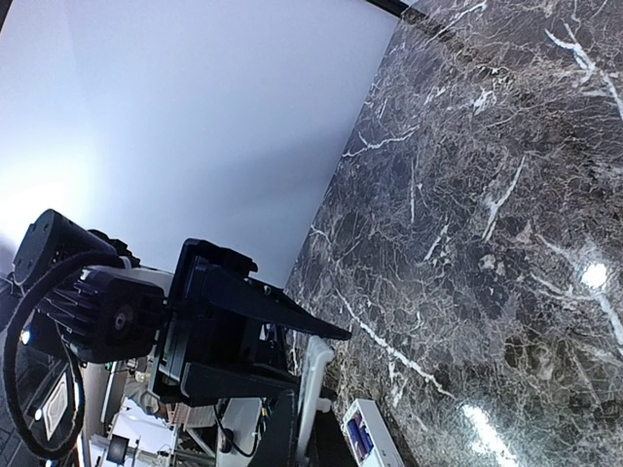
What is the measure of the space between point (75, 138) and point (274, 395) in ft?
2.471

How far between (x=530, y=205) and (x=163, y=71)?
701 mm

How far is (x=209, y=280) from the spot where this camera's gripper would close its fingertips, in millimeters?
98

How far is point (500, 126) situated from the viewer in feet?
0.771

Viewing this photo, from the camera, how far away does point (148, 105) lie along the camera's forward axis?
2.070 feet

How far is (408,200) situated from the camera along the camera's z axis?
0.353 meters

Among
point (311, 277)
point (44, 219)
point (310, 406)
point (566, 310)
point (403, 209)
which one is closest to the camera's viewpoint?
point (310, 406)

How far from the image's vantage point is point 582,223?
0.473 ft

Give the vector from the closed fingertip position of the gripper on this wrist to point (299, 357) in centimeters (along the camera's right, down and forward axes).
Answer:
(-0.5, 14.4, 41.6)

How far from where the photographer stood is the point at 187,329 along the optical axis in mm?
169

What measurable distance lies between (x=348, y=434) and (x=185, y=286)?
0.200 m

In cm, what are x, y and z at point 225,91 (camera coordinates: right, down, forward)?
(-16.2, -29.9, 64.6)

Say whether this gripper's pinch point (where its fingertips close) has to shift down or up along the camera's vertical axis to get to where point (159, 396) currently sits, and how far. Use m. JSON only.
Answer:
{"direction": "down", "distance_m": 0.041}

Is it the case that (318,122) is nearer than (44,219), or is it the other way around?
(44,219)

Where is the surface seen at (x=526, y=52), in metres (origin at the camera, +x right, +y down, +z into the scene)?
(0.195, -0.159, 0.216)

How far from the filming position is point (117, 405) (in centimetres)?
95.0

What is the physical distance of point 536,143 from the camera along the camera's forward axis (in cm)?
19.3

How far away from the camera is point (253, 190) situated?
2.337 feet

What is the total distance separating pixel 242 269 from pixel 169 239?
0.580 m

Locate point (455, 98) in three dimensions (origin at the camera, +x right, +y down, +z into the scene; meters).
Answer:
(0.164, -0.146, 0.314)

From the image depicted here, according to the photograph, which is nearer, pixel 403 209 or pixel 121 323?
pixel 121 323

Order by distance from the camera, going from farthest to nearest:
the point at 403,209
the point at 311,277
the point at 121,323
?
the point at 311,277
the point at 403,209
the point at 121,323

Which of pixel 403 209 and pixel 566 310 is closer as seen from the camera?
pixel 566 310

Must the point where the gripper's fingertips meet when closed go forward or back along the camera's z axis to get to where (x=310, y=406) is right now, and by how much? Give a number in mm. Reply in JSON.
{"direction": "back", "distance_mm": 18}

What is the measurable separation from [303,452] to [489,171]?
250mm

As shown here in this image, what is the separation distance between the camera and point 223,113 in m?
0.658

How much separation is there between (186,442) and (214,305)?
3.785 m
